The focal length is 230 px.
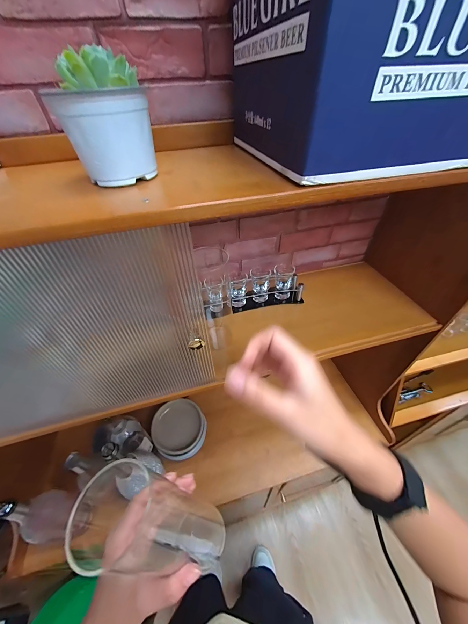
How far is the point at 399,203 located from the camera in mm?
494

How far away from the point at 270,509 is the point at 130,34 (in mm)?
1488

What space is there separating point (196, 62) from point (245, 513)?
146.7 cm

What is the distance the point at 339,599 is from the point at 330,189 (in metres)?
1.458

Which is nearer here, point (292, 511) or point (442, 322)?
point (442, 322)

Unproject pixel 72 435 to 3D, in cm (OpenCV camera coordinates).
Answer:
(-45.9, 35.0, 66.5)

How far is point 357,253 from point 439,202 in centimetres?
19.9

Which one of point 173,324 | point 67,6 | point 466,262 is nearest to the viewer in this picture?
point 67,6

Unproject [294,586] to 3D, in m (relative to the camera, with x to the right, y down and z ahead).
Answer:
(0.239, 1.079, 0.918)

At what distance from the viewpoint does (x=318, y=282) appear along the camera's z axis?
0.558 metres

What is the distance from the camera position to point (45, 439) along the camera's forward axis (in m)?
0.621

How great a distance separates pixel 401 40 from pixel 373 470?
0.306m

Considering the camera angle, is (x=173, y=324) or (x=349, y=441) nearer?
(x=349, y=441)

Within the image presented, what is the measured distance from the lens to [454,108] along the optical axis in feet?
0.621

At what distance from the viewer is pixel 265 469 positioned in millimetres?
631

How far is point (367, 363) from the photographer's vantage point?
2.233 ft

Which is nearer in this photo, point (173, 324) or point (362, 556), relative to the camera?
point (173, 324)

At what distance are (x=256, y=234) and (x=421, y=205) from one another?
322mm

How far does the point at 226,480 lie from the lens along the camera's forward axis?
61.7cm

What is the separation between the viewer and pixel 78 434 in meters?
0.675

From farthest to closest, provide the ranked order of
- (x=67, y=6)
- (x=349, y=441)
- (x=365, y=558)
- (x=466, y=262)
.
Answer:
1. (x=365, y=558)
2. (x=466, y=262)
3. (x=67, y=6)
4. (x=349, y=441)

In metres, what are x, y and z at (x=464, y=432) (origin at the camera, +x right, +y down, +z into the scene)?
(1.262, 0.658, 1.279)

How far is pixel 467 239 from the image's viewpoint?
39.4 cm
